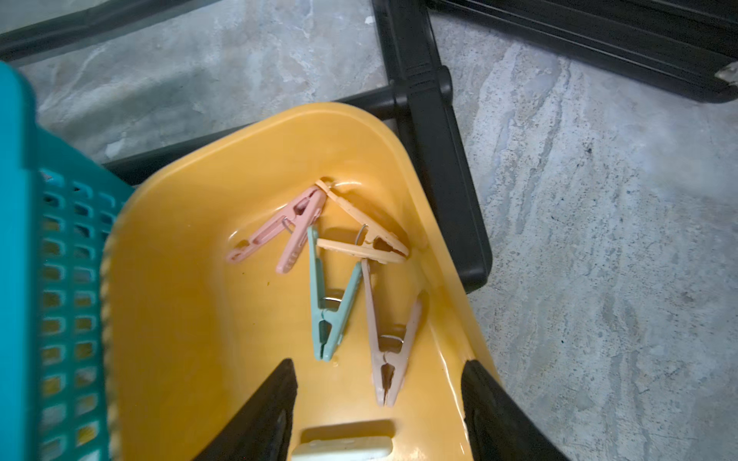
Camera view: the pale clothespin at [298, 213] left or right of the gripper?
left
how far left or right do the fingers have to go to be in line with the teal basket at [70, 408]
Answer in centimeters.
left: 12.3
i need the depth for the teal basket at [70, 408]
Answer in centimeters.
10.4
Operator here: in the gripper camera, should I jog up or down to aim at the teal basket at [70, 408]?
down
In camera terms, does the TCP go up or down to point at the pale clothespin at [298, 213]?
up
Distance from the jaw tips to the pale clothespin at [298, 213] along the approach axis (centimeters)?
10.9
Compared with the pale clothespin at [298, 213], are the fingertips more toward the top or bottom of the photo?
bottom
